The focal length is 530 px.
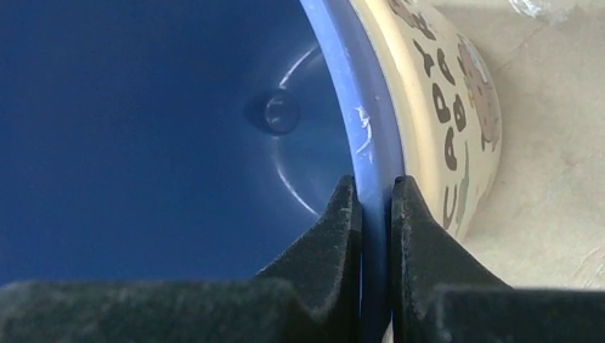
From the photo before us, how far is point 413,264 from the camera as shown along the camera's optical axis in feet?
0.28

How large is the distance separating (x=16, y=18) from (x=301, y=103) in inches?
5.39

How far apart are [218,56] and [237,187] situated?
0.07 meters

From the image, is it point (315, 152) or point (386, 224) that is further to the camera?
point (315, 152)

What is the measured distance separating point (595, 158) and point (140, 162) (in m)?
0.29

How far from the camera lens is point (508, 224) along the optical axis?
38.0 centimetres

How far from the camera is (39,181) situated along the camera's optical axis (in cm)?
27.5

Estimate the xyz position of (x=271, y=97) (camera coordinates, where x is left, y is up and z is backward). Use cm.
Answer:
(1.6, 4.1, -29.9)

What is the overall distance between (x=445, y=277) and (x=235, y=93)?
231 millimetres

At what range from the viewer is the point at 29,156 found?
272mm

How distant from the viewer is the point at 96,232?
11.02 inches

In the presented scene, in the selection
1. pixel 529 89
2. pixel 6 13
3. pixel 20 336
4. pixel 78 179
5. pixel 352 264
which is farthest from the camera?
pixel 529 89

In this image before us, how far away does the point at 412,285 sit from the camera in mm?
75

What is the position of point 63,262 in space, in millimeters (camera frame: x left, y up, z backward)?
(113, -43, -275)

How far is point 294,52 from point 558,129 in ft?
0.66

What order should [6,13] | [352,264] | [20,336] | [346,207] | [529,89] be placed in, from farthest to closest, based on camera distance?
[529,89]
[6,13]
[346,207]
[352,264]
[20,336]

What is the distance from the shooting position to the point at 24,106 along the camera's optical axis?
26.7 centimetres

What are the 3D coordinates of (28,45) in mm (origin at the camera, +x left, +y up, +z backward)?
(123, 58, -257)

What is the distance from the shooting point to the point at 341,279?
0.08m

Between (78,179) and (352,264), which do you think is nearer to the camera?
(352,264)

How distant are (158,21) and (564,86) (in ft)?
0.88

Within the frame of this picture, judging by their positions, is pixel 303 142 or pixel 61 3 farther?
pixel 303 142

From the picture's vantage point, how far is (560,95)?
35.0cm
